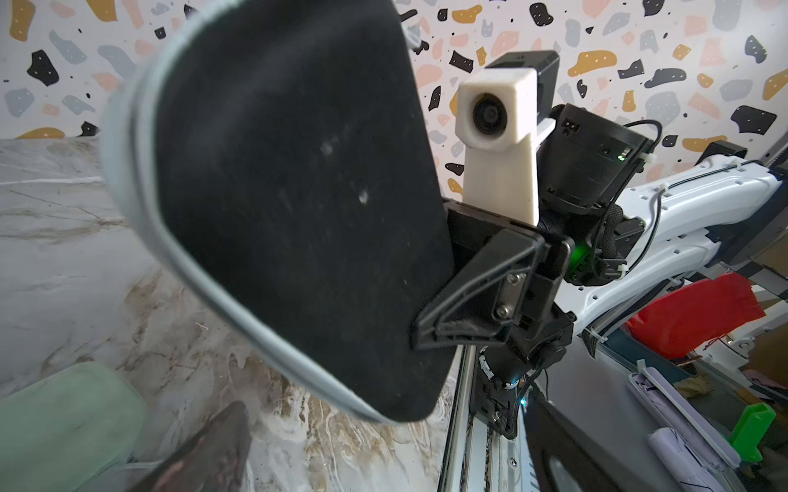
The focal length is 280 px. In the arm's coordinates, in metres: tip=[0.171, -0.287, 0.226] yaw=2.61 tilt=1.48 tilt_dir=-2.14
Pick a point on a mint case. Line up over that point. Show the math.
Mint case: pixel (64, 425)
Where the gripper would land: below the image
Gap right in the image ≈ -0.163 m
Gap up in the image ≈ 0.046 m
Image right, in the arm's axes = (cos(yaw), sin(yaw)) = (cos(2.61), sin(2.61)) = (-0.862, 0.507)
Image up, in the arm's axes = (-sin(yaw), cos(yaw)) = (-0.507, -0.862)
Move = gap right × image right + gap up × image up = -0.163 × (-0.862, 0.507) + 0.046 × (-0.507, -0.862) = (0.117, -0.122) m
Goal = tip + move = (0.171, -0.287) + (0.117, -0.122) = (0.288, -0.409) m
Length of the move = √(0.117² + (-0.122)²) = 0.169 m
Lined up before moving (within 0.02 m)? 0.169 ≥ 0.02, so no
